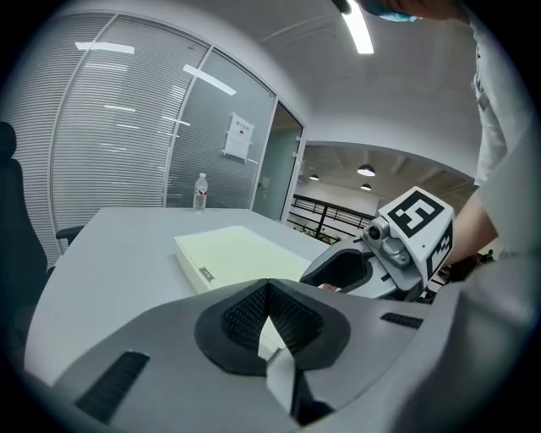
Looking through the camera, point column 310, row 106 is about 202.8 cm away.
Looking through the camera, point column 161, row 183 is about 90.3 cm away.
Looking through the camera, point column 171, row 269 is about 24.3 cm away.
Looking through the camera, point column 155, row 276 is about 20.7 cm away.
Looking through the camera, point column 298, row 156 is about 228.5 cm away.
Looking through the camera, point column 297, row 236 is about 71.4 cm away.
